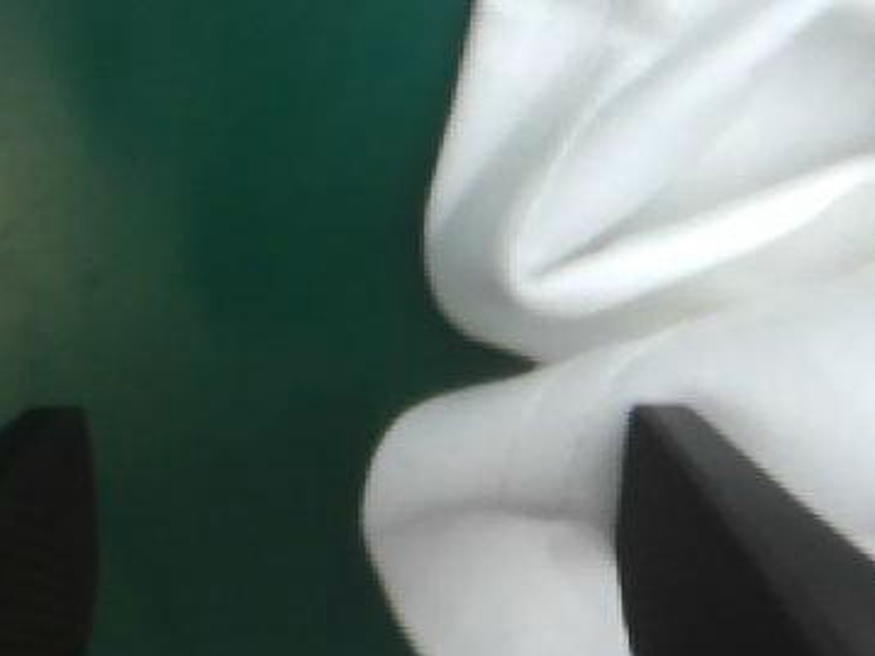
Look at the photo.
Input: What left-right and up-down translation of the end effector aligns it with the white cloth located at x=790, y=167, leaving depth alone, in cm? Reply in plain English.
Output: 4.9 centimetres to the right and 2.3 centimetres up.
Input: From the fingertips, how far forward (along the gripper axis) is the white cloth, in cm? Reply in plain English.
Output: Approximately 3.0 centimetres.
